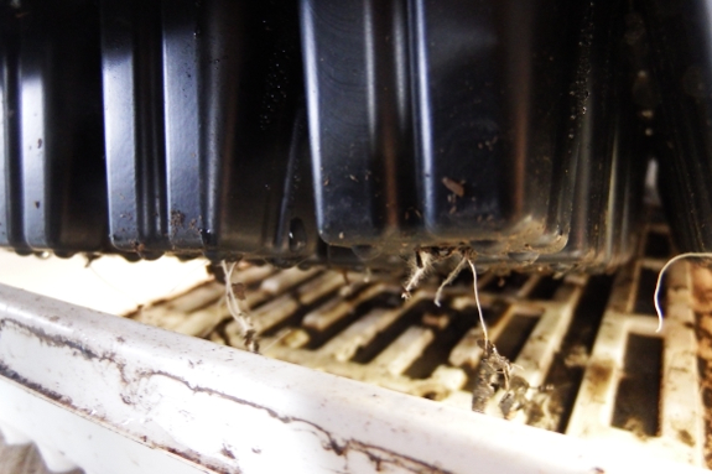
Let me know the depth of the root at pixel (238, 310). Use inches. Digits only.

7.7

Let me know the depth of the rusty metal grate at pixel (523, 323). Use inches. Digits only.

9.6

Let me know the depth of point (173, 6). Use inches. Digits only.

6.3

Let me know the depth of point (47, 112). Use inches. Digits only.

7.6

Let me know the depth of point (384, 157). Use inches. Digits only.

5.2

Let me know the depth of point (703, 390). Use inches. Digits only.

7.3

How far is the rusty metal grate at pixel (523, 323) from the root at pixel (238, 310)? Use inches. Digits only.

4.5

